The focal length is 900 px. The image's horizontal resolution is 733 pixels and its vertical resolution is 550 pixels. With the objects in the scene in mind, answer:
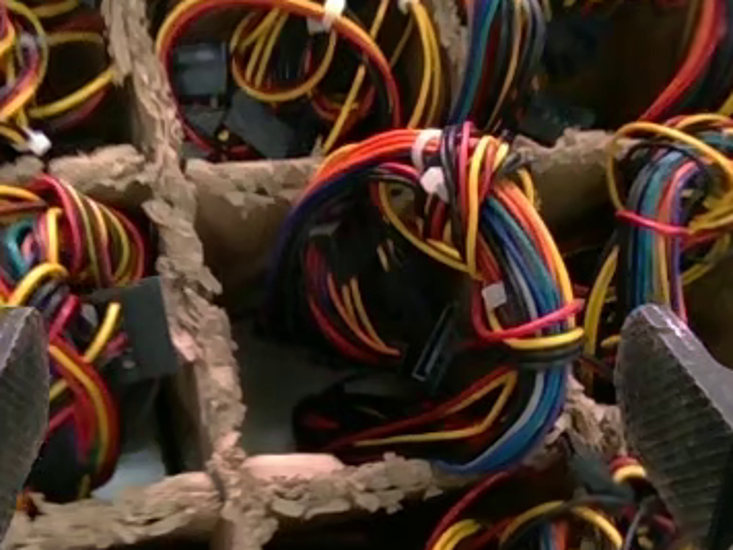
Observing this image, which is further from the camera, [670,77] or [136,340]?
[670,77]

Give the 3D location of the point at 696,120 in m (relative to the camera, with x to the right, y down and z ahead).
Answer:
(0.093, -0.044, 0.267)

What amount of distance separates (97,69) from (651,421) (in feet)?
0.598

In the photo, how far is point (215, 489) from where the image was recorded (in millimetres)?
200

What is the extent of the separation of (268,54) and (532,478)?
0.146m

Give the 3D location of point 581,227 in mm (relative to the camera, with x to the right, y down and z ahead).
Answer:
(64, -14, 282)

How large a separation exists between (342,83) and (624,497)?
0.143m

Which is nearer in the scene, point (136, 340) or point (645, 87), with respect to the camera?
point (136, 340)

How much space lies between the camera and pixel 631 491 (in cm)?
20.8

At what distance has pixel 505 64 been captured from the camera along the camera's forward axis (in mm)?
229

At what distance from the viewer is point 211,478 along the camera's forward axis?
0.663ft

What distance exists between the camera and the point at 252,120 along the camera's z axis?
26.5 centimetres

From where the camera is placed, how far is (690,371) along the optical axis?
5.11 inches

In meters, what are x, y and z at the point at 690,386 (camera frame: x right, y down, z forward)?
(0.044, 0.015, 0.129)

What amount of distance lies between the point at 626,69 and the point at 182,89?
5.98 inches

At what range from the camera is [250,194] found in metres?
0.232

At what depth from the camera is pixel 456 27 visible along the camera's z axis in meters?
0.242

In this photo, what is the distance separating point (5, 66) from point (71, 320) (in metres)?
0.080

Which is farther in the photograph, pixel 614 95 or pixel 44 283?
pixel 614 95

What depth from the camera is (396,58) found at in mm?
251

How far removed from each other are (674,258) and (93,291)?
0.481ft
